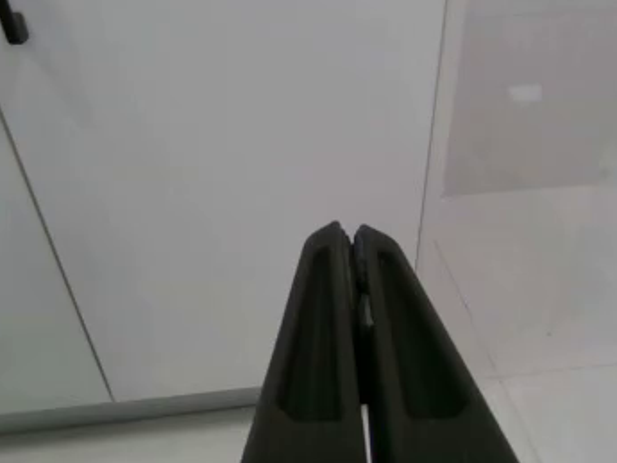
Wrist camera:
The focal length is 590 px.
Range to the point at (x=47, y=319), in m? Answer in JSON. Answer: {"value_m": 0.659}
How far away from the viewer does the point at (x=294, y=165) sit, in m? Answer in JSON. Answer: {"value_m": 0.567}
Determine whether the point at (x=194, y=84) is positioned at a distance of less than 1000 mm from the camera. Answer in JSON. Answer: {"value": true}
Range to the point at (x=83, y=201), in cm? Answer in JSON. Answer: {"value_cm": 57.0}
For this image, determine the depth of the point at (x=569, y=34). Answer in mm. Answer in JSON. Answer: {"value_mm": 1111}
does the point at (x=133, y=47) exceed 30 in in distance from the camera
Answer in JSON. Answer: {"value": false}
